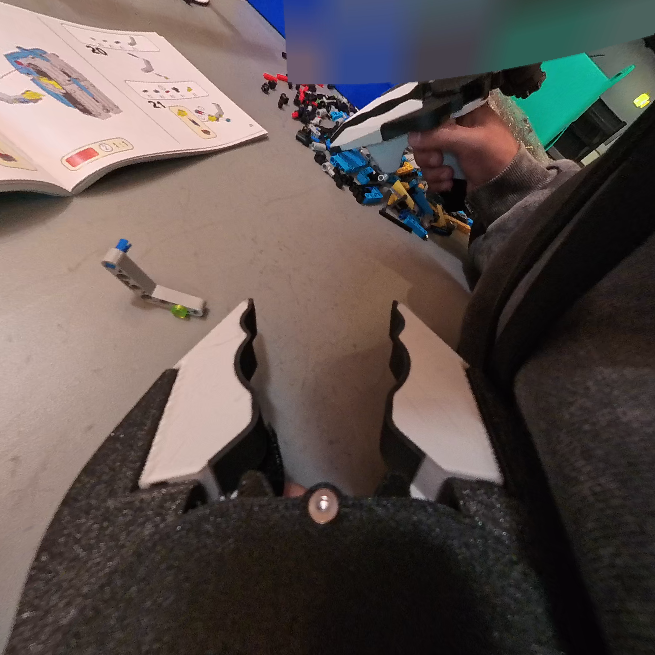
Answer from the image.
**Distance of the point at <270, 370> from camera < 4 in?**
no

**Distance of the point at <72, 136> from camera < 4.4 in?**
no

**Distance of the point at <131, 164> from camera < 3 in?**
no

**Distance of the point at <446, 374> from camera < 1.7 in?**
no

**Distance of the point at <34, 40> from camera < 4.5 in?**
no

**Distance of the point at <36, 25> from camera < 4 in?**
no

